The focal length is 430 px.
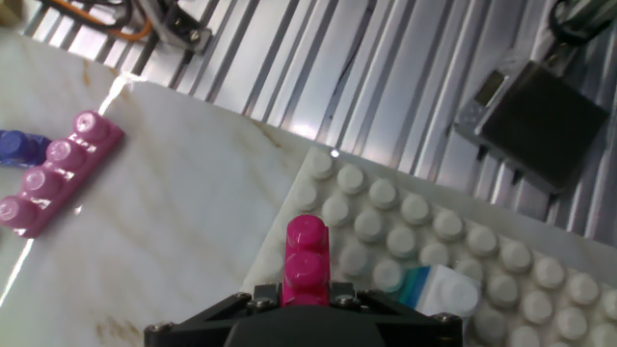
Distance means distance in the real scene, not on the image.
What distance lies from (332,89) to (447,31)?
0.14 meters

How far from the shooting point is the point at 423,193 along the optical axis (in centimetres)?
42.9

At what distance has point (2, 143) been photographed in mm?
383

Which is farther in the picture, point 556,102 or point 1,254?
point 556,102

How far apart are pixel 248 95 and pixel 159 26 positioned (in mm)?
106

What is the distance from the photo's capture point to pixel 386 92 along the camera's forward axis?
17.93 inches

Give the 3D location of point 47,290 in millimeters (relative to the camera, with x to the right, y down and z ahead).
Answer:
(-236, 108, 392)

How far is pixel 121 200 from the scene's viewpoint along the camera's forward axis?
0.41 meters

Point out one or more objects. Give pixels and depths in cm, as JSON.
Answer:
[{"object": "pink brick", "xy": [58, 173], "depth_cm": 39.0}]

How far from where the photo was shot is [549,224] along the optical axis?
1.422ft

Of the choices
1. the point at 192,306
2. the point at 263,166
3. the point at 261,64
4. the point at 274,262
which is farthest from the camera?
the point at 261,64

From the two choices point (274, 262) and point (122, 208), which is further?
point (122, 208)

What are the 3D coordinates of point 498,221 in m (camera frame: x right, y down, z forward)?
(0.183, 0.050, 0.427)

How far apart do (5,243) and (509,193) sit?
48.2 cm

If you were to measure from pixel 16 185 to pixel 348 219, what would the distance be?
0.31m

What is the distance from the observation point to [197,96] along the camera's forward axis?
1.453ft

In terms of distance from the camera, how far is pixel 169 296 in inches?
15.57

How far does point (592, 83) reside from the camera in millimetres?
470
